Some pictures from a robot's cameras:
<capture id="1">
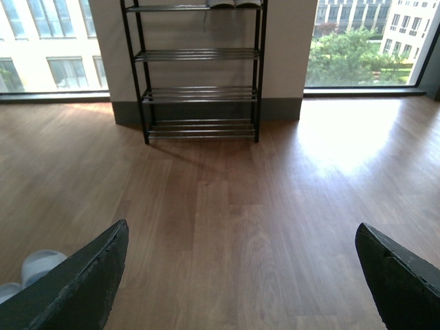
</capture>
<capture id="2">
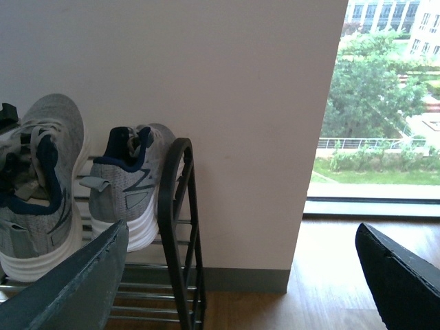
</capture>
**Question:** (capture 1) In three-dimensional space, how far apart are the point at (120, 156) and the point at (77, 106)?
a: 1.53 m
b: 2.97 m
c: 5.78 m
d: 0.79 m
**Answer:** d

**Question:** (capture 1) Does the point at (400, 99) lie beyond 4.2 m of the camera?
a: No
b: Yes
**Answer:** a

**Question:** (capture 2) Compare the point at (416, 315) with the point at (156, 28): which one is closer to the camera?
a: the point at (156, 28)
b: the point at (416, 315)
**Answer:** b

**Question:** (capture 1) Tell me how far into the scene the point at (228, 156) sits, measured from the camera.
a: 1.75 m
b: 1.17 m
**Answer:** b

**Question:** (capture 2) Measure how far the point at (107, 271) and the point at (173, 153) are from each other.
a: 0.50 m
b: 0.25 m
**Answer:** b

